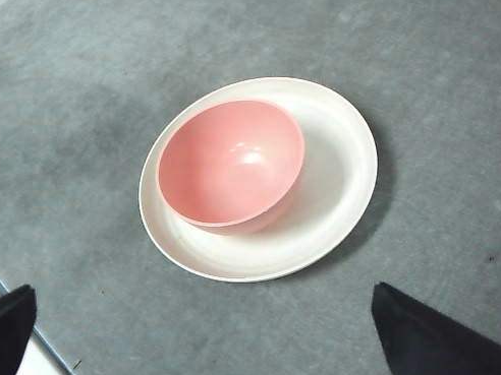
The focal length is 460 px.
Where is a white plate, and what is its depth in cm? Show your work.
Position in the image: (339, 172)
Opposite edges: (142, 218), (373, 141)
Span in pixels = √((373 - 142)² + (218 - 141)²) = 243 px
Physical span ≈ 20.2 cm
Distance from the camera = focal length · physical span / span in pixels = 460 · 20.2 / 243 = 38.2 cm
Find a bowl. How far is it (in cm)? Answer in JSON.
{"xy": [230, 164], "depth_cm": 40.8}
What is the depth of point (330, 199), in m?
0.366
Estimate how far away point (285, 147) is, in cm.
37.7
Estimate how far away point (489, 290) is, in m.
0.301
